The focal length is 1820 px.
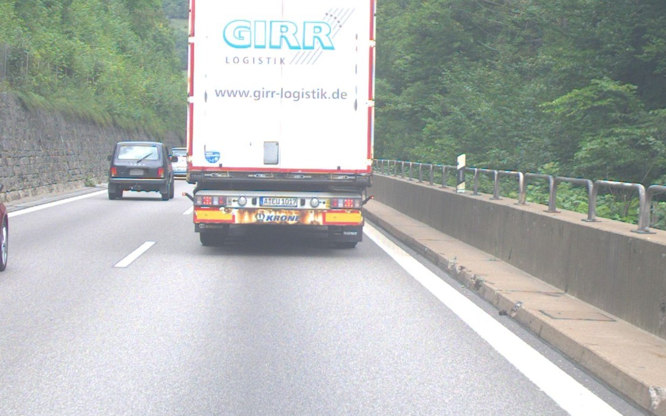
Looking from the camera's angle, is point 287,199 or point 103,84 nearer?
point 287,199

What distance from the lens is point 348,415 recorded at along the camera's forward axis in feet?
34.5

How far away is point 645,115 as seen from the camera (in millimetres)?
45308

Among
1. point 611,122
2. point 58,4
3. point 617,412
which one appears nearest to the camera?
point 617,412

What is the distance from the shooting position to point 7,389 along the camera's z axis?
1124cm

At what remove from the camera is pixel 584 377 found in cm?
1243

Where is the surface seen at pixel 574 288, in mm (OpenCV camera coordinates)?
(2424, 805, 18272)

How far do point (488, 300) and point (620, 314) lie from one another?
2833 millimetres

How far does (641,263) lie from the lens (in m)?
14.7

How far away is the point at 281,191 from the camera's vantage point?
91.2 ft

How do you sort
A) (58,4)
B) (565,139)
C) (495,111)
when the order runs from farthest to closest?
(58,4), (495,111), (565,139)

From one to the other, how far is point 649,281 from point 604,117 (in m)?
35.8

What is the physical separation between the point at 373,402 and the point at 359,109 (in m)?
13.3

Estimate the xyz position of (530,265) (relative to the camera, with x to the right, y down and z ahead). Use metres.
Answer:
(2.34, 0.68, 21.59)

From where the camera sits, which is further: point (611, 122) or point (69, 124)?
point (69, 124)

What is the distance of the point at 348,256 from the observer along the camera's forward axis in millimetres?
25396

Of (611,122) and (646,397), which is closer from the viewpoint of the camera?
(646,397)

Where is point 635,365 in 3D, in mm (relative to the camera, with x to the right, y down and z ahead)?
(1968, 1021, 11885)

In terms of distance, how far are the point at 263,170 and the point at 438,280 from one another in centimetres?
383

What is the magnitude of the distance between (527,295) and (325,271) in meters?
5.26

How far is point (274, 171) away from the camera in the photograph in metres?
24.1

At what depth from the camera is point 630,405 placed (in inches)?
437

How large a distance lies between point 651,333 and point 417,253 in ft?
40.2
